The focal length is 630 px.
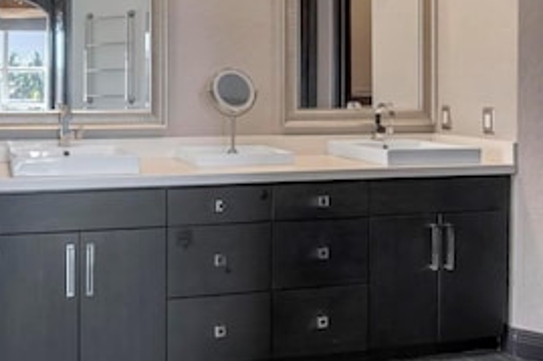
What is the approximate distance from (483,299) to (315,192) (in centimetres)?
97

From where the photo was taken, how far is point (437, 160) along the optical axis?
121 inches

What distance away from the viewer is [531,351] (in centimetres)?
321

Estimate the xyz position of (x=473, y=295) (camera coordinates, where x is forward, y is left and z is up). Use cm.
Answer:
(315, -85, -49)

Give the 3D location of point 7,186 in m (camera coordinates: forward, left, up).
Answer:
(2.15, 0.96, -0.03)

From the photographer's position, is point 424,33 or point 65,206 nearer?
point 65,206

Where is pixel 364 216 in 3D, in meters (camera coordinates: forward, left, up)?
(2.87, -0.36, -0.14)

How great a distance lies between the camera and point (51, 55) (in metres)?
2.75

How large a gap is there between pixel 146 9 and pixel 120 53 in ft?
0.82

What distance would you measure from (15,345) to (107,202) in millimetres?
627

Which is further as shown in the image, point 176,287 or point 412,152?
point 412,152

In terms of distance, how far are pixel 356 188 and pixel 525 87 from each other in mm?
932

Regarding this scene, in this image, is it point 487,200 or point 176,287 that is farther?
point 487,200

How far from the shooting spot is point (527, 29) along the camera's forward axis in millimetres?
3097

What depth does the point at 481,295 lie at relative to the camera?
3.17m

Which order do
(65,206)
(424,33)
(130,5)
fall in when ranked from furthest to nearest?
(424,33) > (130,5) > (65,206)

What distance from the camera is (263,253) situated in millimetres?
2660

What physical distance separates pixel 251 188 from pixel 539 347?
1.51 meters

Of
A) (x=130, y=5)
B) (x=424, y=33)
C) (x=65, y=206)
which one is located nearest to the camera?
(x=65, y=206)

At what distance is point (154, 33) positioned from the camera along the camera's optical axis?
292 cm

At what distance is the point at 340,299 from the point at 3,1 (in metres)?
1.98

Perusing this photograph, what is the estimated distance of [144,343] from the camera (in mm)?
2463

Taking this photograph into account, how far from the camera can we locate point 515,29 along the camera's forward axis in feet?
10.2
